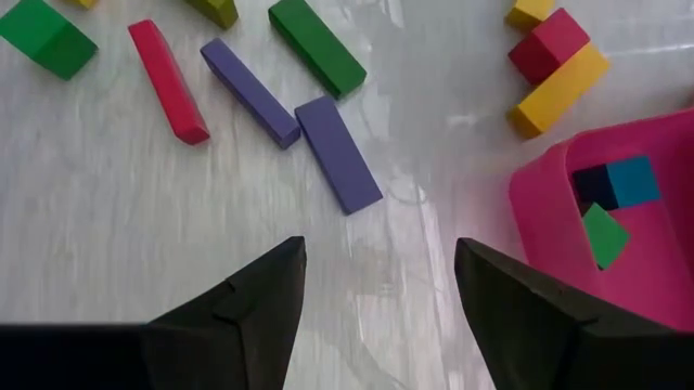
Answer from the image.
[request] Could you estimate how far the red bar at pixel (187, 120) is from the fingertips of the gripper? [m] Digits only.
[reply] 0.158
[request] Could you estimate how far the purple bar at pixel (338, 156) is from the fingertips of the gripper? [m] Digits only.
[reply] 0.124
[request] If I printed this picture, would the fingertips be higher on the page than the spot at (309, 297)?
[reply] yes
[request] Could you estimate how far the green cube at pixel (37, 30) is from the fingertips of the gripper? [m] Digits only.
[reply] 0.243
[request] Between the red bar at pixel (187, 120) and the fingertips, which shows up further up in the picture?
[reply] the red bar at pixel (187, 120)
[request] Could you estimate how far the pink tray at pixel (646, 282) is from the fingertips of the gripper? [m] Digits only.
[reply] 0.241
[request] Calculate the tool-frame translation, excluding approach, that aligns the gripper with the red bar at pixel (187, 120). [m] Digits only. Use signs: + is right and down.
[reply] -0.105, -0.024
